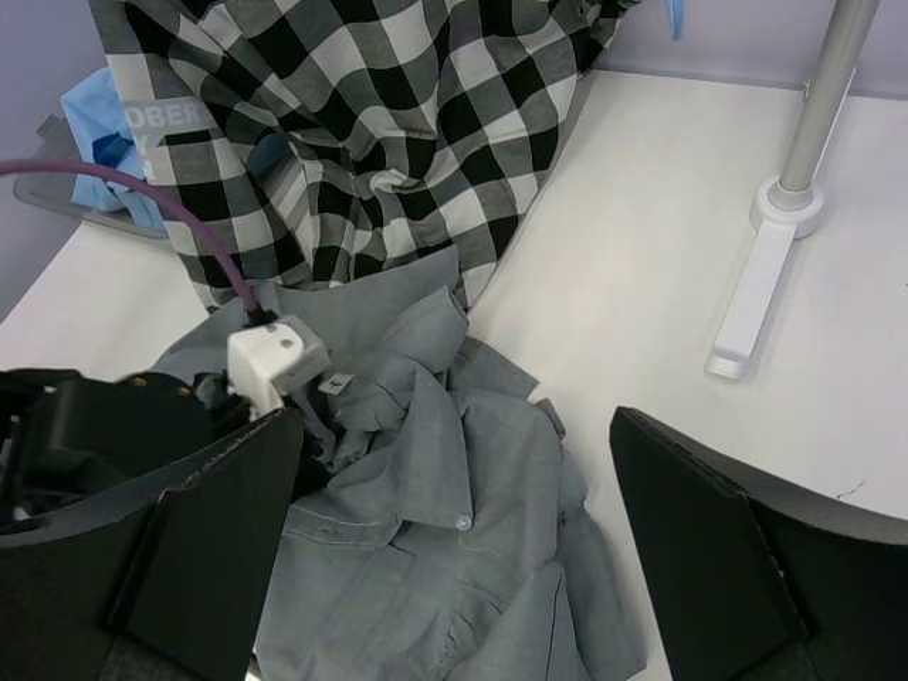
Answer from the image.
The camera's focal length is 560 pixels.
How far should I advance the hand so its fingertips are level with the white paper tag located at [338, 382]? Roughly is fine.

About 21 cm along the axis.

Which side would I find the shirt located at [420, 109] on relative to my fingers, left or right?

Left, that's it.

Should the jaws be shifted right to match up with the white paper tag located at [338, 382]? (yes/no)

No

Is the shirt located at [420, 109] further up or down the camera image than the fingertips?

The shirt located at [420, 109] is further up in the camera image.

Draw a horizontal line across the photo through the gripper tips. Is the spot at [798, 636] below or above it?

The spot at [798, 636] appears below the gripper tips in the photo.

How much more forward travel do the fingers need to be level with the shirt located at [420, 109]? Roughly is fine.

Estimated 43 cm.

